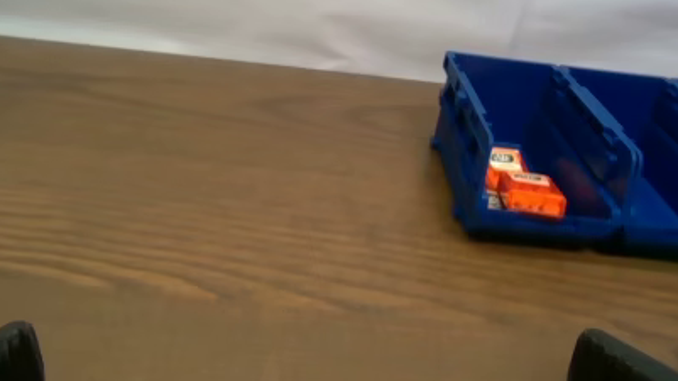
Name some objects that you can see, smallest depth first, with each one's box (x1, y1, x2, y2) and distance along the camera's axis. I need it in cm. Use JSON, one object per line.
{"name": "small orange box", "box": [499, 171, 566, 218], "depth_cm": 37.2}
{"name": "blue plastic bin", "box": [433, 52, 639, 244], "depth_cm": 43.9}
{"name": "small orange box", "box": [487, 146, 526, 191], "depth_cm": 45.1}

